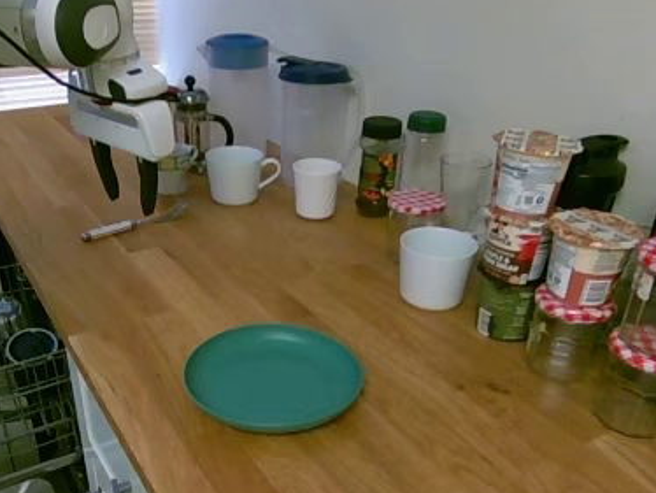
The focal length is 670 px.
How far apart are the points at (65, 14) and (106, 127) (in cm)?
20.6
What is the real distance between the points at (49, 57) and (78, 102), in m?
0.194
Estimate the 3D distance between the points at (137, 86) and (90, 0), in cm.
11.6
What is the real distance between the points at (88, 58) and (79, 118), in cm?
20.4
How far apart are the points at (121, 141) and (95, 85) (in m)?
0.083
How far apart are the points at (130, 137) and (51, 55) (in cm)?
16.2
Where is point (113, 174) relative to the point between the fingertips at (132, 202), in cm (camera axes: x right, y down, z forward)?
-3.0, -4.3, 0.2
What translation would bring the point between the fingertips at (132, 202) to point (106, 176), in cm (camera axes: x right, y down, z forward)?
-4.0, -3.9, -0.2
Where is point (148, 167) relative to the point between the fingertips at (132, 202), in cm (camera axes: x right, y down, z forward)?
3.7, -3.2, -8.2
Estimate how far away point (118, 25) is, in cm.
81.8
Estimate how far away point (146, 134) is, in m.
0.877
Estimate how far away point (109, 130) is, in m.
0.942
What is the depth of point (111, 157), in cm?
101.2
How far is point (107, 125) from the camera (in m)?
0.940
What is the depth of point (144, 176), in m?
0.947
